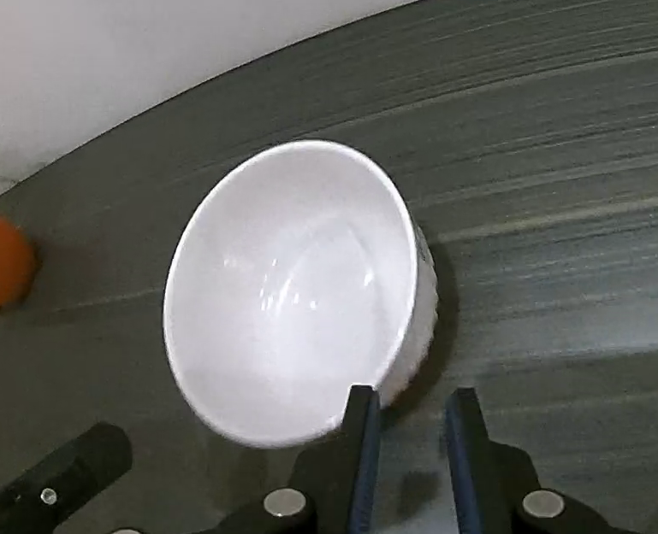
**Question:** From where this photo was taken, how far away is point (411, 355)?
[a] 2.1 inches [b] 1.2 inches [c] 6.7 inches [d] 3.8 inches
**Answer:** [c]

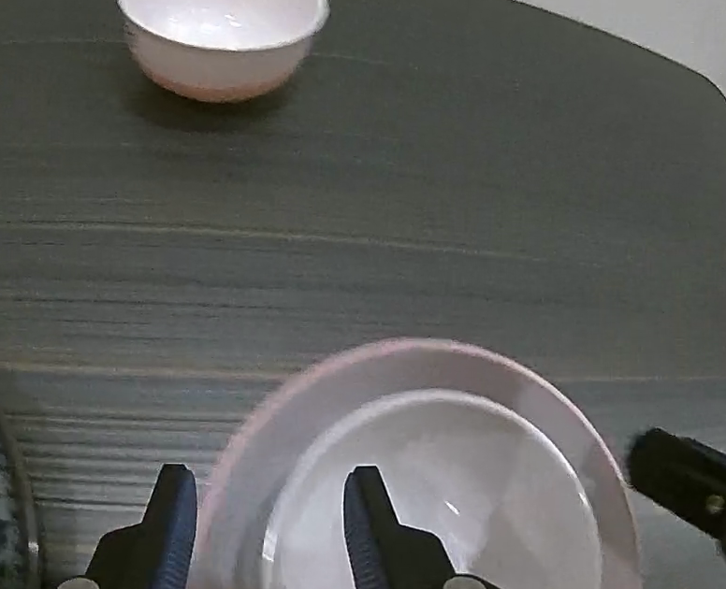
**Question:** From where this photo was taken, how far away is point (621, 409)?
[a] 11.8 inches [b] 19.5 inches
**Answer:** [a]

